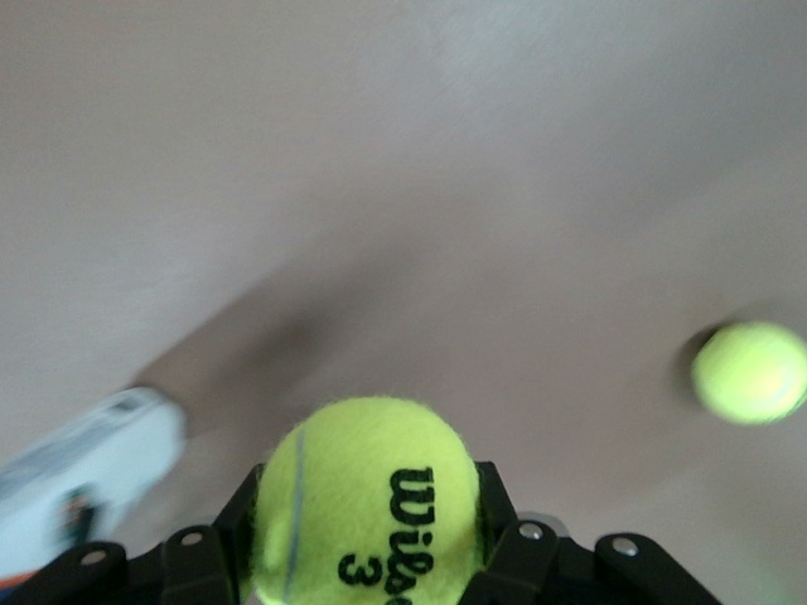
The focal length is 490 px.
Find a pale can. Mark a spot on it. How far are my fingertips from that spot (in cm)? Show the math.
Where the fingertips would meet: pixel (374, 482), depth ≈ 16.4 cm
Pale can: pixel (80, 485), depth ≈ 28.6 cm
Ahead = object depth − fingertip depth = 28.6 − 16.4 = 12.2 cm
Right of the fingertips ≈ -18.2 cm
Down from the fingertips ≈ 4.8 cm
Total distance = √(ahead² + right² + down²) = √(12.2² + (-18.2)² + 4.8²) = 22.4 cm
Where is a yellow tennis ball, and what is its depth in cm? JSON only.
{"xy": [366, 504], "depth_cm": 11.4}
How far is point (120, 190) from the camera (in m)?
0.337
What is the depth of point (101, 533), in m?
0.306
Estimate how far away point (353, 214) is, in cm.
34.0
